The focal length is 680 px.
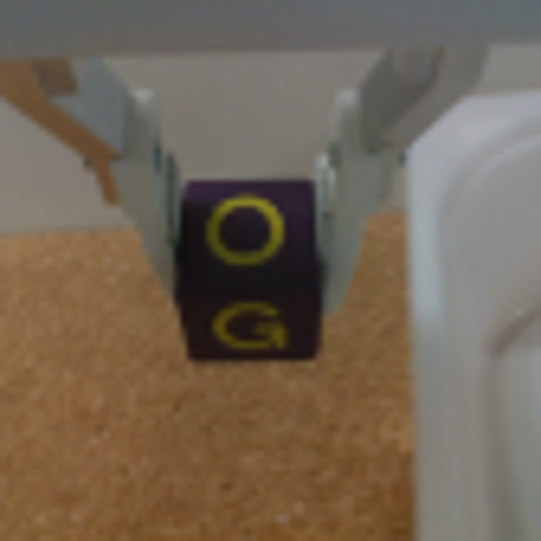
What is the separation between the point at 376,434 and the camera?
0.984ft

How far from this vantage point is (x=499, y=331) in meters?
0.31

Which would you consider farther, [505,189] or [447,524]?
[505,189]

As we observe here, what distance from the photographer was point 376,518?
0.889 feet

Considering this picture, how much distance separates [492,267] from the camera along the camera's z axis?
29.2 cm

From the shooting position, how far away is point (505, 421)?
289 mm

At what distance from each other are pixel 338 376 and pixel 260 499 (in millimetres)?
72

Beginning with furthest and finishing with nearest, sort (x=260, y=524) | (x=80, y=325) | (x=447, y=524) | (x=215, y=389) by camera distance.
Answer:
(x=80, y=325) > (x=215, y=389) > (x=260, y=524) > (x=447, y=524)

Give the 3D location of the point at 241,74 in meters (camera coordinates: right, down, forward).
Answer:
(-0.020, -0.111, 0.381)

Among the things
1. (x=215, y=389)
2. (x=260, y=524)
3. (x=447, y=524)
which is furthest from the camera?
(x=215, y=389)

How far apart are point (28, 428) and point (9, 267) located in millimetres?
136

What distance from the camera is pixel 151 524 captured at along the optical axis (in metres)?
0.28

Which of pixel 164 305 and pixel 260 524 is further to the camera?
pixel 164 305

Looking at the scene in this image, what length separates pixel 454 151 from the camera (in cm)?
26.5

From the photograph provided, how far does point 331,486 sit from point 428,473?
117 millimetres

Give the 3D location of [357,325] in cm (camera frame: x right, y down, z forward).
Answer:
(4.2, 2.8, 35.2)

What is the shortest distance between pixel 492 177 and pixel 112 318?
22.0 centimetres

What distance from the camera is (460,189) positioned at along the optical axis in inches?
10.40

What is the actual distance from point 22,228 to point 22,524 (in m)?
0.22

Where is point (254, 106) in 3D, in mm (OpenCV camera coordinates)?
(-13, -96, 393)

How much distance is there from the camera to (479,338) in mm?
301

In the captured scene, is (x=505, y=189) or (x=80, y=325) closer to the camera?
(x=505, y=189)

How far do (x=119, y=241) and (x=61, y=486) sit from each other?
0.18 m
